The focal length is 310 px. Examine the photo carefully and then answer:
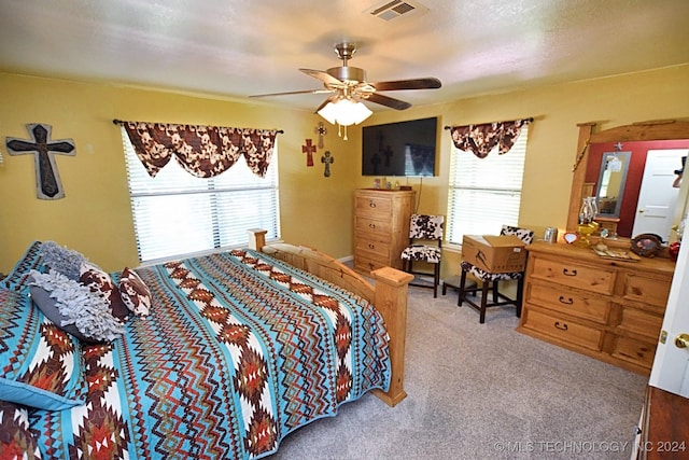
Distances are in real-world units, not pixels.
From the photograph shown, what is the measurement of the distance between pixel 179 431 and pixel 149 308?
30.6 inches

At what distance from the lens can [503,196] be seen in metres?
3.43

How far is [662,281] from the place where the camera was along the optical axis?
215 centimetres

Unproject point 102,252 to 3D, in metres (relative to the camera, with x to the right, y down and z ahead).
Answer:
(-2.31, 0.22, 3.00)

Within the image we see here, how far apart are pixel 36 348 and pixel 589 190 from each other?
3738 millimetres

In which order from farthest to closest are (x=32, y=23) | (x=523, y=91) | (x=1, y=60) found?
(x=523, y=91), (x=1, y=60), (x=32, y=23)

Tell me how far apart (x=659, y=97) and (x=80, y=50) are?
13.4ft

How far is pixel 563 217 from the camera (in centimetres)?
296

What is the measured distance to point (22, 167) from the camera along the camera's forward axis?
255cm

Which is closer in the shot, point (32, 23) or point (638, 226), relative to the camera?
point (32, 23)

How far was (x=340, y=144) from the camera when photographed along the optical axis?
454cm

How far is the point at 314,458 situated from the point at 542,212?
2.90 metres

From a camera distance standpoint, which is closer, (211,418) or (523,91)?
(211,418)

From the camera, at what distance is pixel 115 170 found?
9.69ft

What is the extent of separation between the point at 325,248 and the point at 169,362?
339 centimetres

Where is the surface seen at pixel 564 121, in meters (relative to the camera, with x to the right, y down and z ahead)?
(2.00, -0.99, 2.86)

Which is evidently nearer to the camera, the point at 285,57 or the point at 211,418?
the point at 211,418

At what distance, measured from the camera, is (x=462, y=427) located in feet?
6.00

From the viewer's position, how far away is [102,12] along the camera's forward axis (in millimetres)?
1510

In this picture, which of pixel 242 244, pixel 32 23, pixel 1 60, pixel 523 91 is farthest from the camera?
pixel 242 244

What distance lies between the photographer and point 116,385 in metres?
1.19

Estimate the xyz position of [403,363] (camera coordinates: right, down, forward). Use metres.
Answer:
(0.37, 0.84, 1.99)

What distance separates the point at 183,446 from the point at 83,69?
2.69 meters
